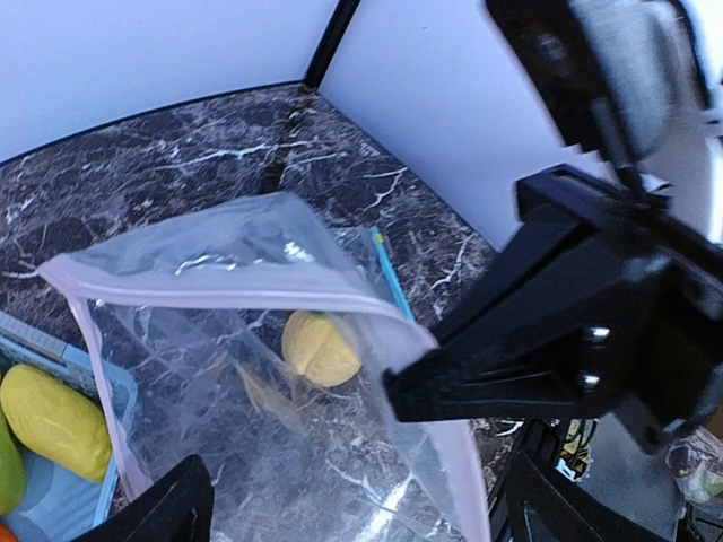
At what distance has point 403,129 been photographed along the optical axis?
2.471ft

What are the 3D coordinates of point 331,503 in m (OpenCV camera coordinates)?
(-0.019, 0.214, 0.317)

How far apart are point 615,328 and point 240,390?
0.33 meters

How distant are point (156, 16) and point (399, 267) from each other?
0.51 metres

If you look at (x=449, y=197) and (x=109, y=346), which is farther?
(x=449, y=197)

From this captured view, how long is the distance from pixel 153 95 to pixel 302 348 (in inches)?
19.16

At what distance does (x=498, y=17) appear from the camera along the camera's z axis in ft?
0.25

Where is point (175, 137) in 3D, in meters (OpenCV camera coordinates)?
(-0.258, -0.198, 0.505)

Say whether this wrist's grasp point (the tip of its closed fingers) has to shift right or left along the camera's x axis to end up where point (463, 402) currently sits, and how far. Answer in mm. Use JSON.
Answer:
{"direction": "right", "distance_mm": 32}

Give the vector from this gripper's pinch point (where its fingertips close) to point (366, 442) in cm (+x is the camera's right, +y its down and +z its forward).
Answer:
(1.3, 11.8, 27.6)

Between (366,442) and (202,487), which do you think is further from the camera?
(366,442)

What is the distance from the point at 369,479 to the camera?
34.6 centimetres

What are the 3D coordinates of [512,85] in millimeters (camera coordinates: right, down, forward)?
(280, -326, 583)

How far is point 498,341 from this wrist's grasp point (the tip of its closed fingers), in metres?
0.05

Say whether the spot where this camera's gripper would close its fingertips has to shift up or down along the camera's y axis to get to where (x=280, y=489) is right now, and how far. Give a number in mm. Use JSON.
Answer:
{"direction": "down", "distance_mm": 141}

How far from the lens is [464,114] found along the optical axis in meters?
0.66

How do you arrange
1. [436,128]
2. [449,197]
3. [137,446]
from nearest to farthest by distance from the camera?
1. [137,446]
2. [436,128]
3. [449,197]

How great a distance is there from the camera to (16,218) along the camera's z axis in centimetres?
32.6

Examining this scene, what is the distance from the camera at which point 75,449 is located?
20.9cm

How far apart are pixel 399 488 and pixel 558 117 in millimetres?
371

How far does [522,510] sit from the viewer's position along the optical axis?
0.263 feet

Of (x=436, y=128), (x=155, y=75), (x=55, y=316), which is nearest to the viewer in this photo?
(x=55, y=316)

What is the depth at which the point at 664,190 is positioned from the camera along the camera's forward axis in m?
0.09

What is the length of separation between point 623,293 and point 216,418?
0.33m

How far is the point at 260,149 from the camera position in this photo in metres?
0.56

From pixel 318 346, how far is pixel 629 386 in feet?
0.82

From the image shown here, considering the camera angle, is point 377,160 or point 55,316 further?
point 377,160
